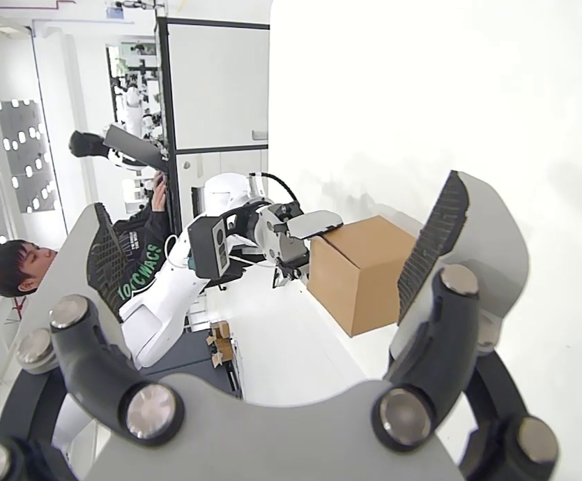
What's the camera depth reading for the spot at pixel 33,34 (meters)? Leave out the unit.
4.55

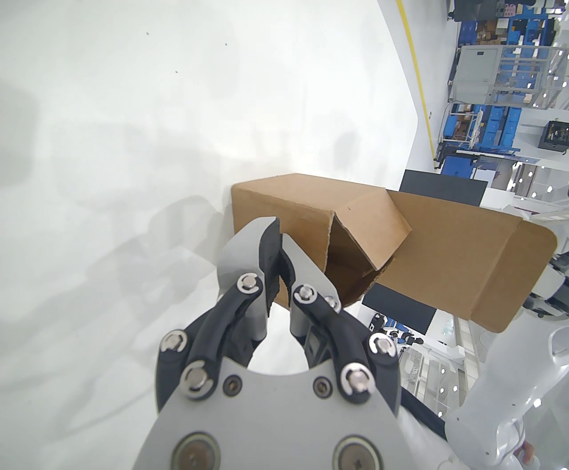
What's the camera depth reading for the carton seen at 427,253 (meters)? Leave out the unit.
0.18

